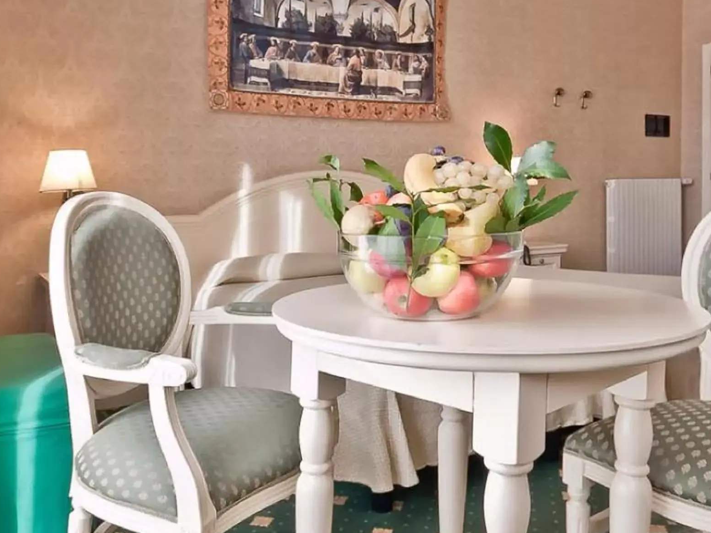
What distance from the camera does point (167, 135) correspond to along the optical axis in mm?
3938

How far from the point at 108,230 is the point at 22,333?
2.06 metres

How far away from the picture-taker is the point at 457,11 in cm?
492

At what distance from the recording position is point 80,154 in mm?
3315

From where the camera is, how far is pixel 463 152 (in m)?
5.01

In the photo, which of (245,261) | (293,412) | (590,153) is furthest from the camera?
(590,153)

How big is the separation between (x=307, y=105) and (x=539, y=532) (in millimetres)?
2888

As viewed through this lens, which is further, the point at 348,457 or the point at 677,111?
the point at 677,111

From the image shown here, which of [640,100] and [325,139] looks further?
[640,100]

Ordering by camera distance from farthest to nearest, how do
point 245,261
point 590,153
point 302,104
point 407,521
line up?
point 590,153 > point 302,104 > point 245,261 > point 407,521

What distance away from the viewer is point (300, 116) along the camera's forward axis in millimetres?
4349

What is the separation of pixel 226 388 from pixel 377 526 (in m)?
0.78

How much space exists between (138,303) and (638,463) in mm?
1244

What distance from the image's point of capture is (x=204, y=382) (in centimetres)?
280

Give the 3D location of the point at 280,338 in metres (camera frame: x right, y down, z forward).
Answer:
(-0.28, 0.26, 2.67)

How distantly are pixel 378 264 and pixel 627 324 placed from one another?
44 centimetres

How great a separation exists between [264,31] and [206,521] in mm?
3340

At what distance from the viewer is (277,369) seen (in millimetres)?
2683

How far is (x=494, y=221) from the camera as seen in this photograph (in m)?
1.27

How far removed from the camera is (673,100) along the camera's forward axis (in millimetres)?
6206

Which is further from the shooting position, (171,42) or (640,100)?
(640,100)

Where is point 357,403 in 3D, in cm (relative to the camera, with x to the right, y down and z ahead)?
(1, 45, 238)

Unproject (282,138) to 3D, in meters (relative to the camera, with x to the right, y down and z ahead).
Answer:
(-0.43, -0.77, 4.31)
